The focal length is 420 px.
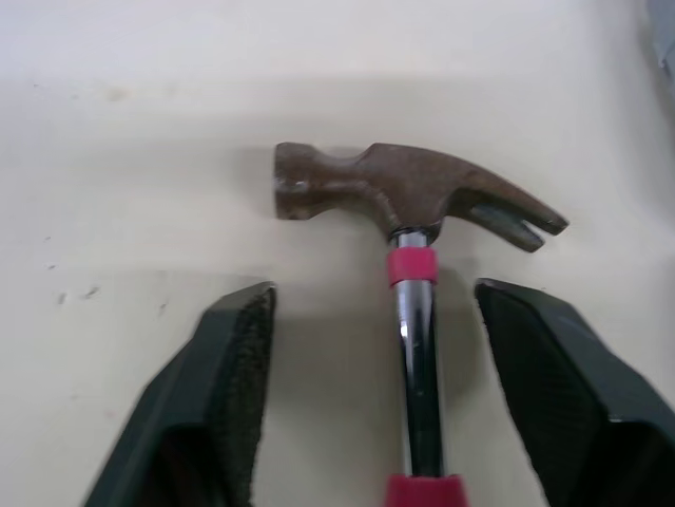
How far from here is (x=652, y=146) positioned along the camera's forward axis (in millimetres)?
122

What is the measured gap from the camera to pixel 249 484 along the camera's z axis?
0.07 meters

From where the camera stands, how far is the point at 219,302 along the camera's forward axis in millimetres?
92

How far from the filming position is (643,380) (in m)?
0.06

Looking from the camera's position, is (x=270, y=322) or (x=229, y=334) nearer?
(x=229, y=334)

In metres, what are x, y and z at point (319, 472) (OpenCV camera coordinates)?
(-0.005, 0.045, 0.086)

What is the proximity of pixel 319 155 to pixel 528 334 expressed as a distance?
62mm

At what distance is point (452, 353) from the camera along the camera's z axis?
0.10 meters

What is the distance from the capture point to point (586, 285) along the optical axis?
107 millimetres

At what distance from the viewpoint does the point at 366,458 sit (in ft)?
0.29

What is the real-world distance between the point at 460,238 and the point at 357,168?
33 millimetres

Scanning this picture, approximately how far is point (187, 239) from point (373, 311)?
5.1 cm

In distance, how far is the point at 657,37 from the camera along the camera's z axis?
132 millimetres

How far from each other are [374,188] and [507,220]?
0.04 meters

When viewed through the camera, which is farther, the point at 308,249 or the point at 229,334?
the point at 308,249

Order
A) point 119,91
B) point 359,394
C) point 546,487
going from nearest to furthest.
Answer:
point 546,487
point 359,394
point 119,91

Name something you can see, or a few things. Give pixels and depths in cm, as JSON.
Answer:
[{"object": "hammer", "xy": [411, 190], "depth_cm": 10.1}]

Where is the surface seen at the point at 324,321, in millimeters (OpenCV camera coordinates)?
(-4, 16, 101)
